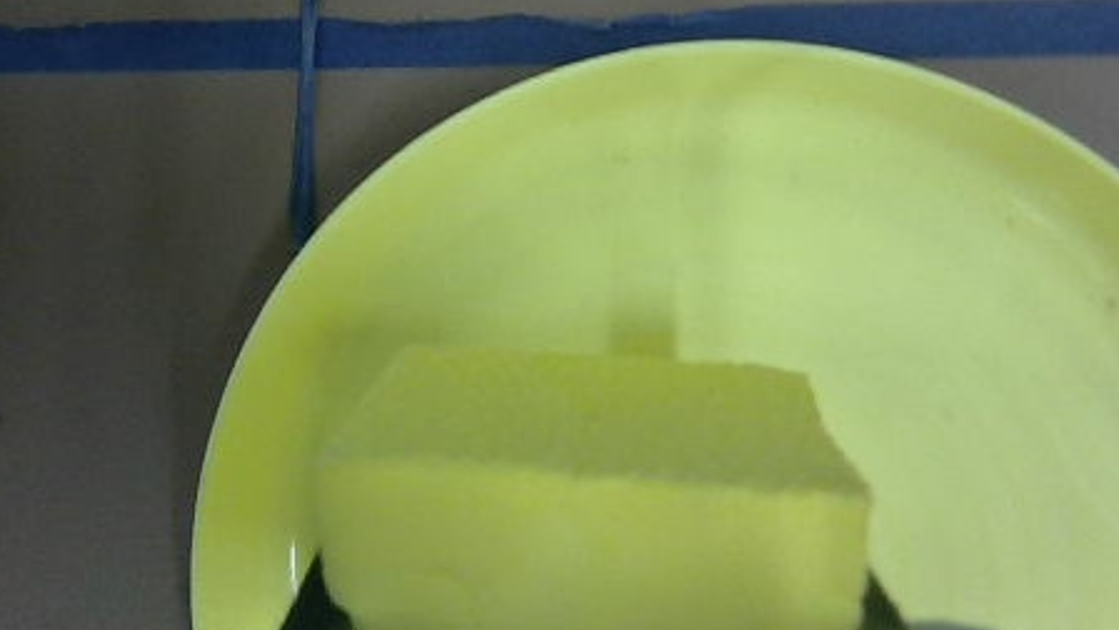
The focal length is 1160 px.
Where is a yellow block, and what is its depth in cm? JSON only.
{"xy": [588, 548], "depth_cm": 13.0}
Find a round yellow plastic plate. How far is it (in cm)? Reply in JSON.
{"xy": [1047, 383], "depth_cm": 19.9}
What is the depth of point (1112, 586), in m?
0.20
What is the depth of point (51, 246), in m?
0.24
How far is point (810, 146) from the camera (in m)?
0.20
